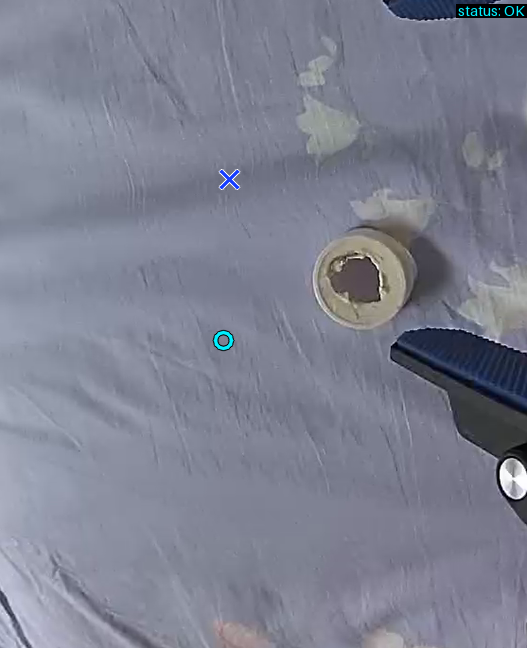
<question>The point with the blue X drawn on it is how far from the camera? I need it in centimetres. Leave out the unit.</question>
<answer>24.4</answer>
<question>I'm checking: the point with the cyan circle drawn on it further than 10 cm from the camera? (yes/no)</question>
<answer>Yes</answer>
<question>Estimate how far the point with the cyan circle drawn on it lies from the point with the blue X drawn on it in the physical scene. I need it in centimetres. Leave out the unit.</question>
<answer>7.6</answer>
